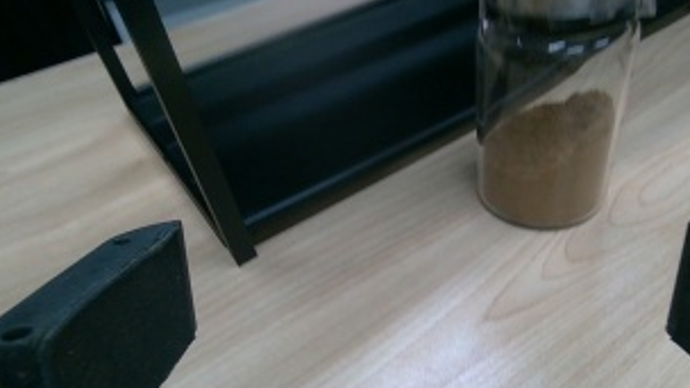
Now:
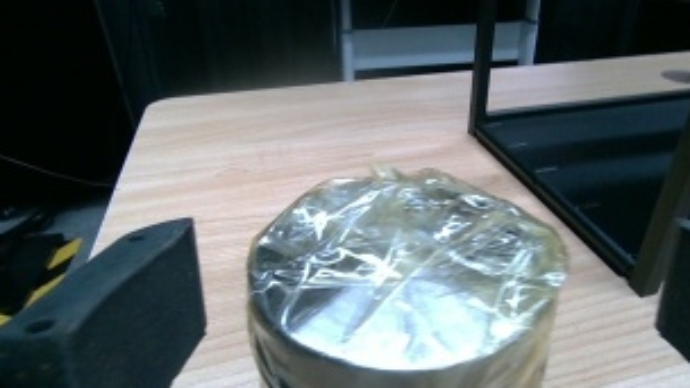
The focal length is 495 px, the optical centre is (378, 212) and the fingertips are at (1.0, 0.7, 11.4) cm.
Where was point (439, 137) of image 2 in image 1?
[95, 127]
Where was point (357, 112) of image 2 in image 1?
[7, 119]
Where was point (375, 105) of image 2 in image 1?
[36, 104]
